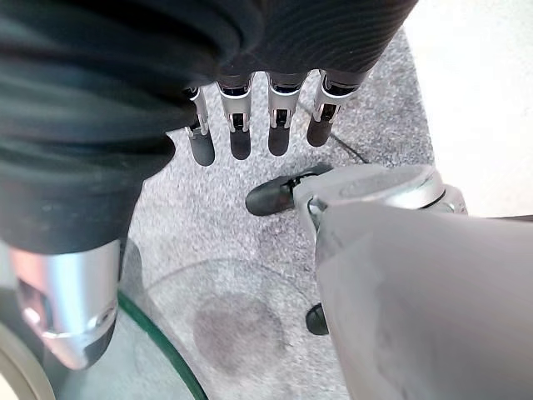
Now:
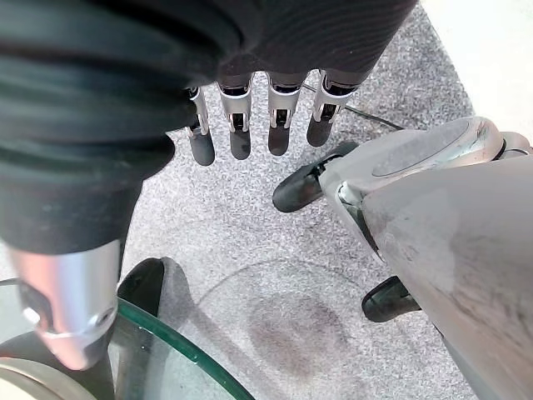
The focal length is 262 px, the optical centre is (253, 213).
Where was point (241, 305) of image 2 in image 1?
[192, 298]
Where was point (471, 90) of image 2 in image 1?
[437, 145]
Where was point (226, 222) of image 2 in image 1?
[195, 213]
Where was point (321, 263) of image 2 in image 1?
[277, 270]
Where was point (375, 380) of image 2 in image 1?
[303, 389]
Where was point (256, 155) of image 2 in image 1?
hidden
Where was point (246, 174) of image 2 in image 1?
[225, 171]
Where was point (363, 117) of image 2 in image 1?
[343, 145]
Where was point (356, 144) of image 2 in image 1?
[332, 167]
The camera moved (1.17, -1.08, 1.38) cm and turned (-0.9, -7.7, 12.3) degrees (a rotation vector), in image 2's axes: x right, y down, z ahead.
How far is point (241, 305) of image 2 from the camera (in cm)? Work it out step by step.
Match in image 1: (192, 298)
Lens distortion: small
Without the rotation = (192, 298) rotated by (0.9, 7.7, -12.3) degrees = (247, 299)
Parallax in x = 247 − 241 = 6 px, too small to triangulate
Depth ≈ 63.3 cm
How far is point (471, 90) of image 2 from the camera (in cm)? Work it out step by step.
Match in image 1: (437, 145)
Lens distortion: small
Without the rotation = (437, 145) rotated by (0.9, 7.7, -12.3) degrees = (474, 87)
Parallax in x = 474 − 471 = 3 px, too small to triangulate
Depth ≈ 46.0 cm
